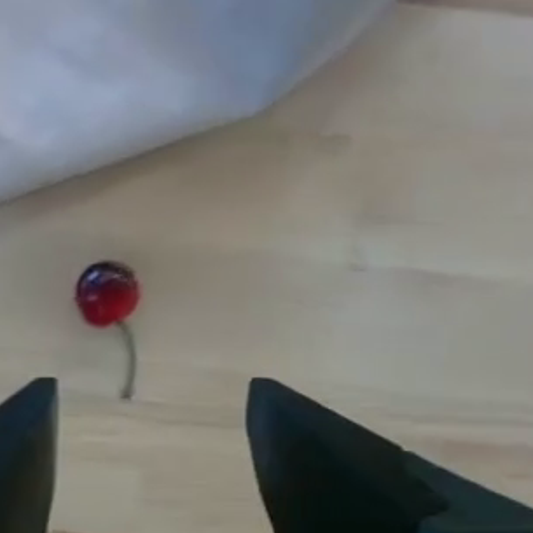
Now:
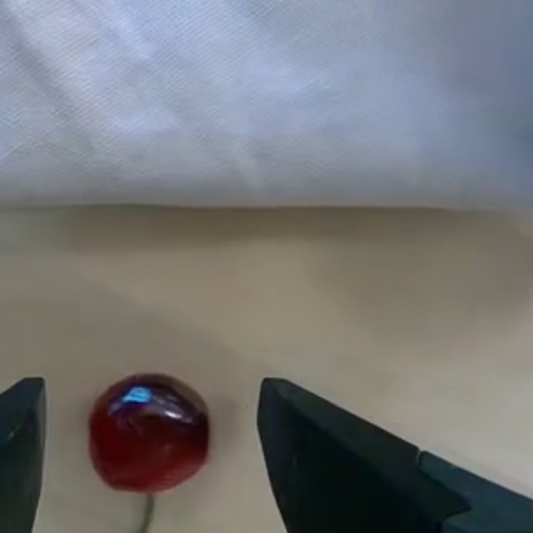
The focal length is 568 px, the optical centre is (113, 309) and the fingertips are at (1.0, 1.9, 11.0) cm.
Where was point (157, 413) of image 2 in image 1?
[107, 279]
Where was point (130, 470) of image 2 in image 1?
[103, 313]
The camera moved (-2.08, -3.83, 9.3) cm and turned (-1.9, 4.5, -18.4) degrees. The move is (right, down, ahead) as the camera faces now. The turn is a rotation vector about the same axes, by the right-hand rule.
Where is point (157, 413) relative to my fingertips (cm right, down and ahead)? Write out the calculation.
Match in image 1: (107, 279)
Lens distortion: small
Without the rotation = (107, 279) rotated by (1.9, -4.5, 18.4) degrees = (76, 253)
Parallax in y = 253 - 413 = -160 px
Pixels from centre = 253 - 309 = -56 px
Depth = (focal length * move down - pixels from centre * move ahead) / parallax = (568 * (-3.83) - (-56) * 9.3) / (-160) = (-2175.44 - (-520.8)) / (-160) = -1654.64 / (-160) = 10.3 cm
Right of the camera = (x - centre x) * depth / focal length = (157 - 113) * 10.3 / 568 = 0.8 cm
Down from the camera = (y - centre y) * depth / focal length = (413 - 309) * 10.3 / 568 = 1.9 cm
Offset = (right, down, depth) - fingertips = (0.8, 1.9, 10.3) - (1.0, 1.9, 11.0) = (-0.2, 0.0, -0.7) cm
Would closing now pinch that exact spot? yes
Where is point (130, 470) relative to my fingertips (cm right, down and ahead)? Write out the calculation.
Match in image 1: (103, 313)
Lens distortion: small
Without the rotation = (103, 313) rotated by (1.9, -4.5, 18.4) degrees = (61, 284)
Parallax in y = 284 - 470 = -186 px
Pixels from centre = 284 - 309 = -25 px
Depth = (focal length * move down - pixels from centre * move ahead) / parallax = (568 * (-3.83) - (-25) * 9.3) / (-186) = (-2175.44 - (-232.5)) / (-186) = -1942.94 / (-186) = 10.4 cm
Right of the camera = (x - centre x) * depth / focal length = (130 - 113) * 10.4 / 568 = 0.3 cm
Down from the camera = (y - centre y) * depth / focal length = (470 - 309) * 10.4 / 568 = 2.9 cm
Offset = (right, down, depth) - fingertips = (0.3, 2.9, 10.4) - (1.0, 1.9, 11.0) = (-0.7, 1.0, -0.6) cm
Would closing now pinch that exact spot? yes
